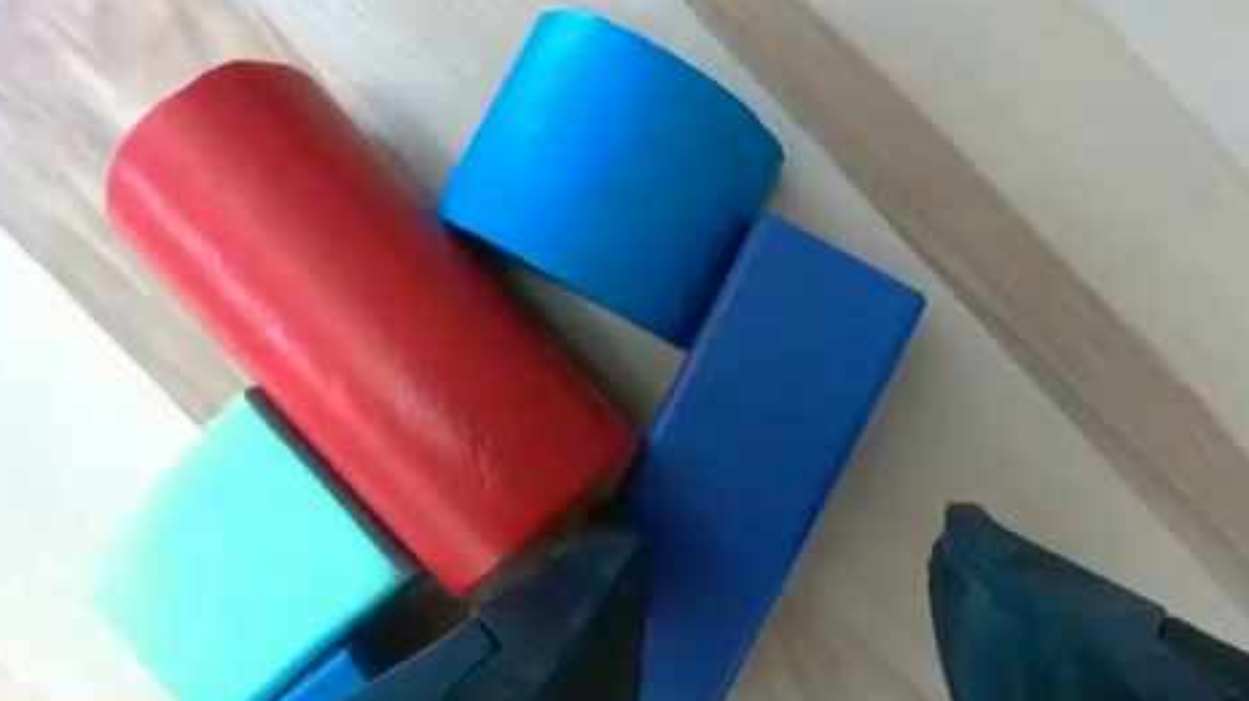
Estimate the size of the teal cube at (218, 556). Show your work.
Physical span ~ 2.6 cm
Edge pixels: (154, 489), (316, 658)
Span in the image = sqrt((316 - 154)**2 + (658 - 489)**2) = 234 px
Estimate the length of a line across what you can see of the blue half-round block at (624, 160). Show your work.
Physical span ~ 2.9 cm
Edge pixels: (557, 281), (680, 60)
Span in the image = sqrt((680 - 557)**2 + (281 - 60)**2) = 253 px
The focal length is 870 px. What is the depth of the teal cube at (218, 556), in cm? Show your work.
Depth = focal length * physical span / span in the image = 870 * 2.6 / 234 = 9.7 cm
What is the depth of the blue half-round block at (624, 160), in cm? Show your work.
Depth = focal length * physical span / span in the image = 870 * 2.9 / 253 = 10.0 cm
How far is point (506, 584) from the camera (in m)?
0.097
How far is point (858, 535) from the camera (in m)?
0.118
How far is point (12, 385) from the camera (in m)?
0.112
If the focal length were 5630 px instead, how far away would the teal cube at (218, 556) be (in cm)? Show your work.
Depth = focal length * physical span / span in the image = 5630 * 2.6 / 234 = 62.6 cm
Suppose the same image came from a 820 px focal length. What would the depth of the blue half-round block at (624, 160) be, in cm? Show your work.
Depth = focal length * physical span / span in the image = 820 * 2.9 / 253 = 9.4 cm
